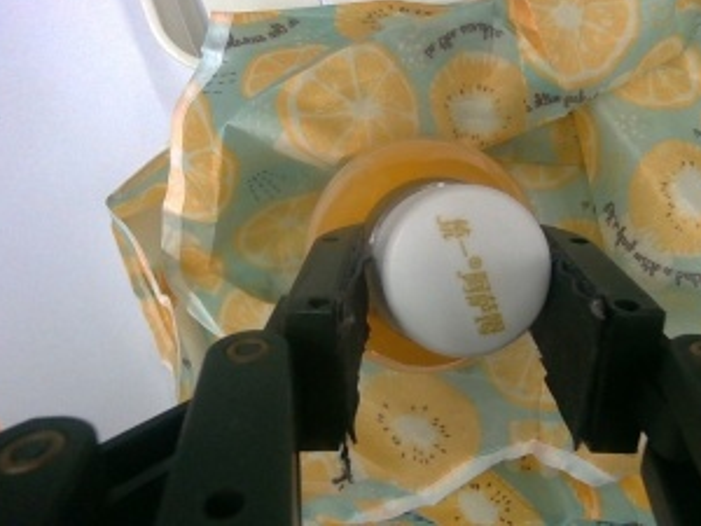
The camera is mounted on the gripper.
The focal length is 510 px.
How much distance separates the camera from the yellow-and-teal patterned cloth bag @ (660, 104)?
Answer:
Around 8 inches.
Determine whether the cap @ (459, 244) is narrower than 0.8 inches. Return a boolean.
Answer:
False
